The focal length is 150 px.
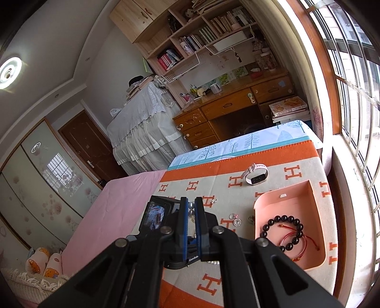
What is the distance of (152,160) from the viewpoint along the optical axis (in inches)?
73.67

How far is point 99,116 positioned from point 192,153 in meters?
3.145

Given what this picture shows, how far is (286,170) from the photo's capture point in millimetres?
332

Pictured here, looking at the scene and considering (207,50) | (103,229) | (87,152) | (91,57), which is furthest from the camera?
(87,152)

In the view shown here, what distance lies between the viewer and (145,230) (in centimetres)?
21.7

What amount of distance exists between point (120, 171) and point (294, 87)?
12.122ft

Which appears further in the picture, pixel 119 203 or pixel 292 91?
pixel 119 203

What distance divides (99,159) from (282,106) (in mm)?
3566

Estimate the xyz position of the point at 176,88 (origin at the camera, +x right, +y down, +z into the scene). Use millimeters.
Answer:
(-161, -895, 1564)

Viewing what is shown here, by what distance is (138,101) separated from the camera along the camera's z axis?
1.618 meters

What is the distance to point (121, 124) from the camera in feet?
6.516

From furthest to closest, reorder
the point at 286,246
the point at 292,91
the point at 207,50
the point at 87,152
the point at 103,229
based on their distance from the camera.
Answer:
1. the point at 87,152
2. the point at 207,50
3. the point at 103,229
4. the point at 292,91
5. the point at 286,246

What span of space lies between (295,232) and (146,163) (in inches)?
77.40

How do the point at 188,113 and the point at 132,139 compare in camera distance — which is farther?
the point at 132,139

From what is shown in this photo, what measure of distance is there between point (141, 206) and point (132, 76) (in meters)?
1.863

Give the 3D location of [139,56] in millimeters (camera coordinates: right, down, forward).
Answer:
(-697, -1454, 1489)

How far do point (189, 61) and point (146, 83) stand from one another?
0.553m

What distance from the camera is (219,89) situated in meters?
1.186

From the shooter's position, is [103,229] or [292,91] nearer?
[292,91]

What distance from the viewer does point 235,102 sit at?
1080mm

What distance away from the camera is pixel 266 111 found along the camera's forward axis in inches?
39.22

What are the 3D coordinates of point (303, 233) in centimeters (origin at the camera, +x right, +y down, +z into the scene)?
(22.0, 13.7, 19.3)

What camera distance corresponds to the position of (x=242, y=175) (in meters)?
0.368
